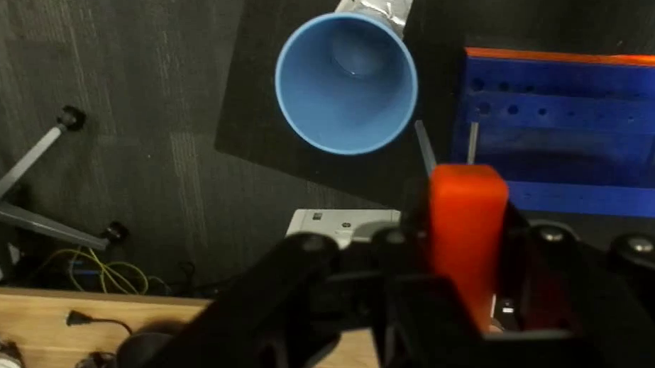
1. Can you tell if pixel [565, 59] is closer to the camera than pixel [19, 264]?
Yes
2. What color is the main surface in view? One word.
Dark
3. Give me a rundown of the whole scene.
A blue cup sits on a dark surface, with a blue plastic rack or bin with an orange edge to its right. Black gripper hardware with a bright orange part fills the lower right, partly covering a white object. On the left are metal legs with black casters, some yellow cable, and a light wood surface along the bottom edge.
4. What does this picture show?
A wrist-camera view looking down past a black and orange gripper at a workspace with a blue round container and other items.
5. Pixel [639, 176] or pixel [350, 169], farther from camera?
pixel [350, 169]
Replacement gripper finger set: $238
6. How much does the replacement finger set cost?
$238
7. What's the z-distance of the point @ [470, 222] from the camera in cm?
14.1
